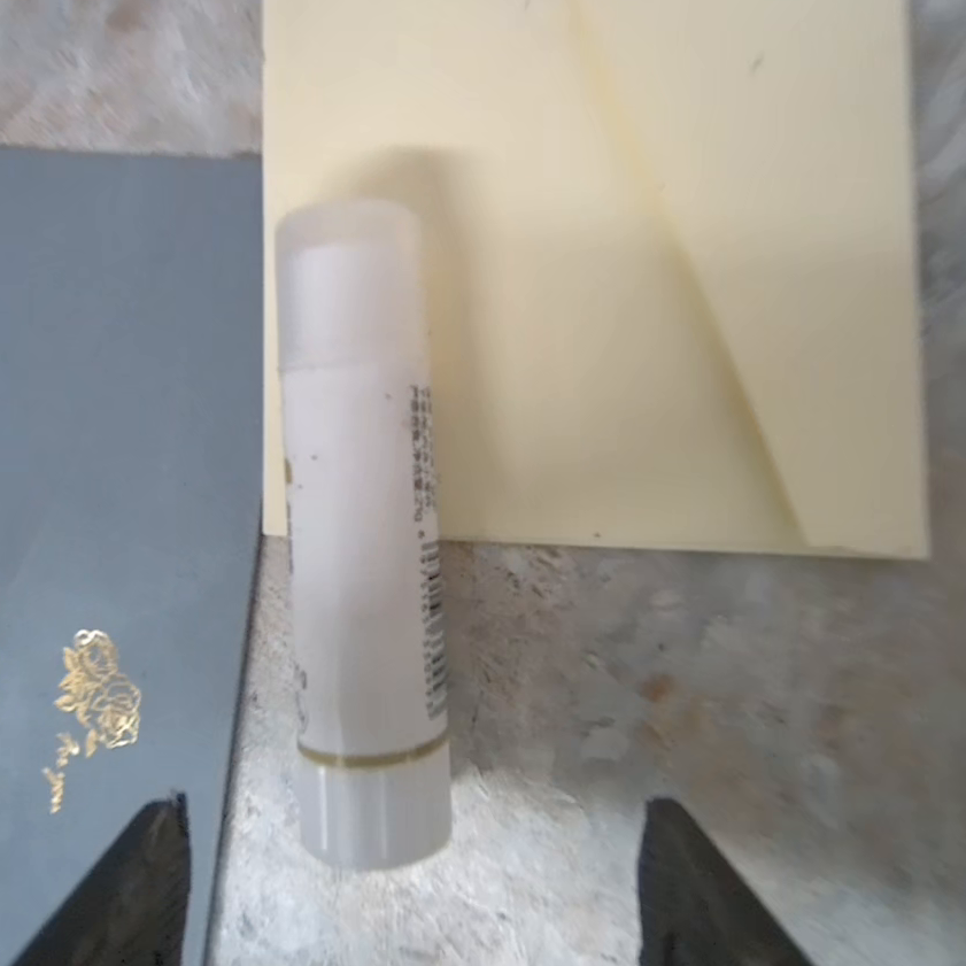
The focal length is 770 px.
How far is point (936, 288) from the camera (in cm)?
12.0
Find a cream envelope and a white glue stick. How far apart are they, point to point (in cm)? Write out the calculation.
Cream envelope: pixel (642, 79), depth ≈ 13.1 cm
White glue stick: pixel (361, 522), depth ≈ 12.5 cm
Offset across the image ≈ 8.4 cm
Depth offset = 13.1 - 12.5 = 0.6 cm
Distance = √(offset across the image² + depth offset²) = √(8.4² + 0.6²) = 8.4 cm
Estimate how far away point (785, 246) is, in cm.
12.4
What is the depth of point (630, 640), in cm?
13.1
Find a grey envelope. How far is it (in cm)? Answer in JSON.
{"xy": [22, 441], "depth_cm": 16.6}
